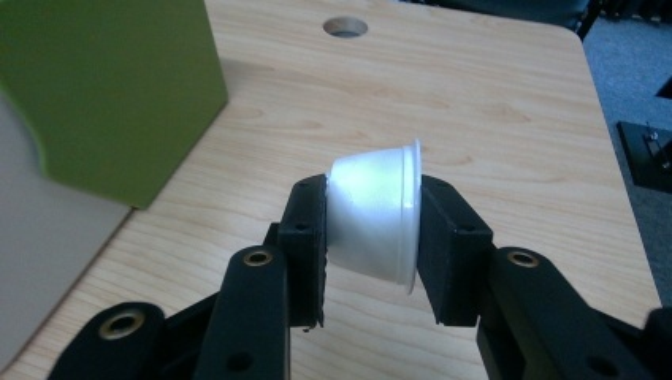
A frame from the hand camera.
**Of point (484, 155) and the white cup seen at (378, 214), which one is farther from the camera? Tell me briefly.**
It's point (484, 155).

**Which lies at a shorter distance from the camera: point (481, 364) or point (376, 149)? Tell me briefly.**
Point (481, 364) is closest.

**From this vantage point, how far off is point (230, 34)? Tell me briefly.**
Estimated at 36.1 cm.

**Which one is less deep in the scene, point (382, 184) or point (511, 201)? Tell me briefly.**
Point (382, 184) sits closer.

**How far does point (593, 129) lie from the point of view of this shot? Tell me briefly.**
It's 28.0 cm away.

